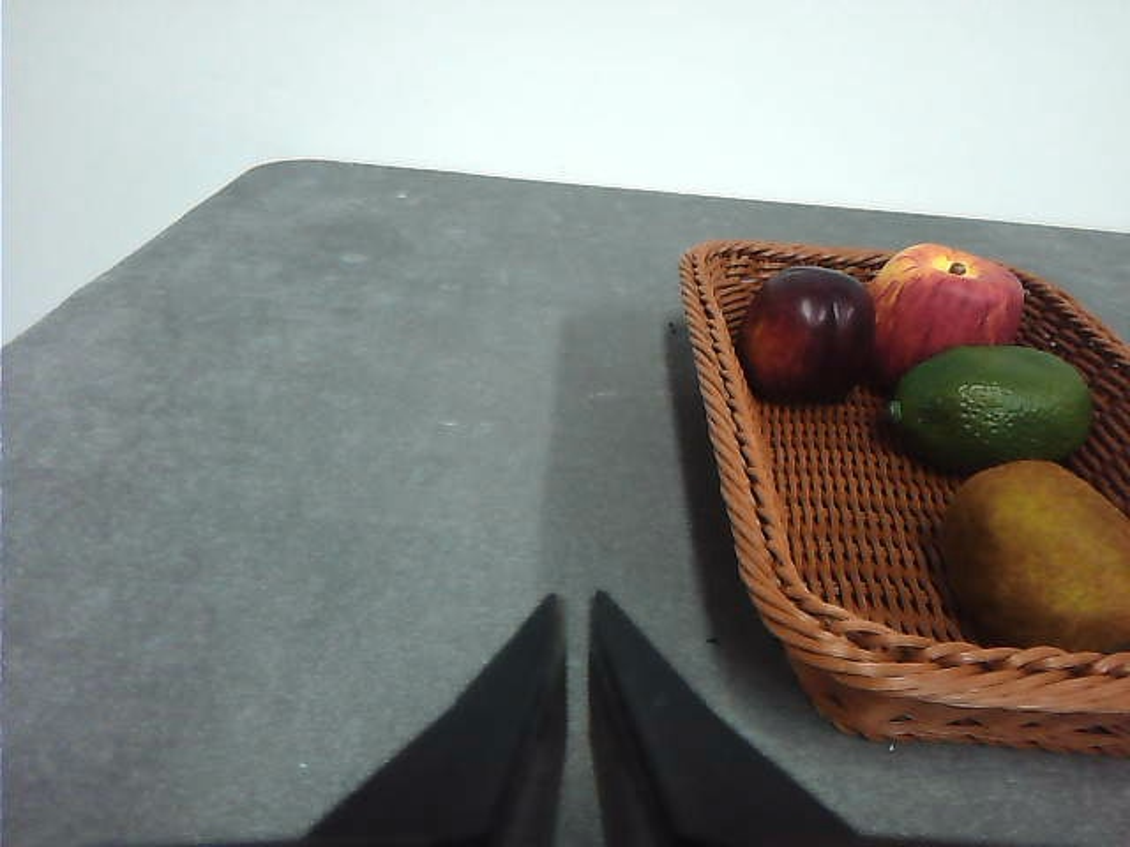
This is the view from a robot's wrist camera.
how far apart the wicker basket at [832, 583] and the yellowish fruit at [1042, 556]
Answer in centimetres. roughly 6.8 cm
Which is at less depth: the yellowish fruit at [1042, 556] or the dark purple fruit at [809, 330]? the yellowish fruit
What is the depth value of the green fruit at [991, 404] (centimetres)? roughly 32.5 cm
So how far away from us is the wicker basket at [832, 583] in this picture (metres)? roughly 0.288 m
